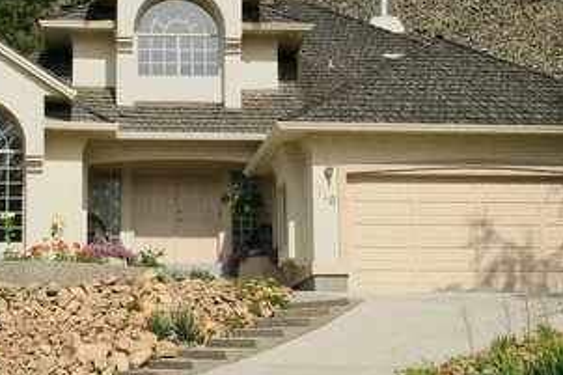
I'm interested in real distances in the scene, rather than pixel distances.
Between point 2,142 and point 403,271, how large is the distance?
714 cm

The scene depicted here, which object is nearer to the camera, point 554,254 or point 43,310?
point 43,310

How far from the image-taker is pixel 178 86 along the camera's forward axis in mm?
25605

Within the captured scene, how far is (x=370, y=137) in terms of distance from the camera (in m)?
21.3

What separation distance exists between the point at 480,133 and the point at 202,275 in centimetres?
493

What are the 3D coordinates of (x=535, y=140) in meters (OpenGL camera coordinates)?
(4.06, 0.75, -21.84)

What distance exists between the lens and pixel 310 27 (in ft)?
84.3

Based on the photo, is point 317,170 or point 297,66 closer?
point 317,170

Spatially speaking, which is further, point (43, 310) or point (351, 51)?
point (351, 51)

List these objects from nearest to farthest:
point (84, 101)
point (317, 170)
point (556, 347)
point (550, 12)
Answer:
point (556, 347) → point (317, 170) → point (84, 101) → point (550, 12)

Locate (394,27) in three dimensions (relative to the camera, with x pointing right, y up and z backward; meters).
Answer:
(2.62, 3.73, -31.55)

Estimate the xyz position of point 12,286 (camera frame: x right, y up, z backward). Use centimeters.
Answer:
(-386, -142, -1944)

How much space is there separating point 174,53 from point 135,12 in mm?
1109

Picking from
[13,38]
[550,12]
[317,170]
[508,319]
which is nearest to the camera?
[508,319]

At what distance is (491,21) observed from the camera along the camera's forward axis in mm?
49561

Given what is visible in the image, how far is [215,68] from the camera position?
84.4 feet

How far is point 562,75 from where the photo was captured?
4308cm

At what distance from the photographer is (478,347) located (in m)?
16.1

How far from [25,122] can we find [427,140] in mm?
6688

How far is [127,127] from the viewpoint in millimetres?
24271

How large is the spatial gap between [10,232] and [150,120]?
3488mm

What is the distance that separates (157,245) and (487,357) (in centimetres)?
1165

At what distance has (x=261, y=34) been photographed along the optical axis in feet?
85.1
